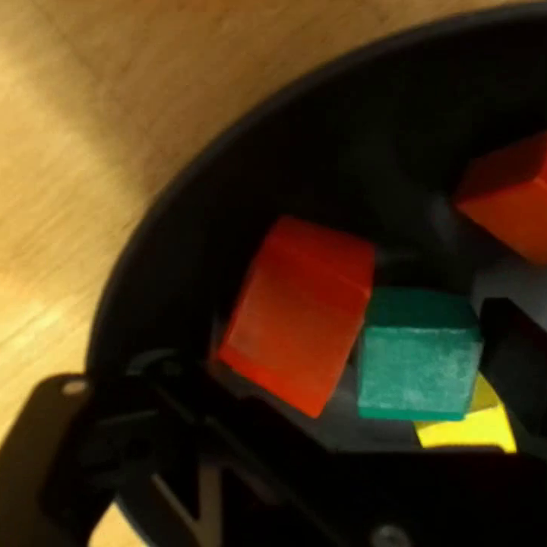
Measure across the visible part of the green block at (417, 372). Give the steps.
True size: about 4.0 cm
Opposite edges: (415, 421), (422, 288)
Size in the image = sqrt((422 - 415)^2 + (421 - 288)^2) = 133 px
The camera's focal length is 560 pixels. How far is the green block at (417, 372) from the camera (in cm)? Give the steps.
Distance from the camera = focal length * true size / size in the image = 560 * 4.0 / 133 = 16.8 cm
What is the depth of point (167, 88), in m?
0.149
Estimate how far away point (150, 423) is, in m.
0.112
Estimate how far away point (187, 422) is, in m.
0.101
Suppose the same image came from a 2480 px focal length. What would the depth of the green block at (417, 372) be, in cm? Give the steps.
Distance from the camera = focal length * true size / size in the image = 2480 * 4.0 / 133 = 74.6 cm
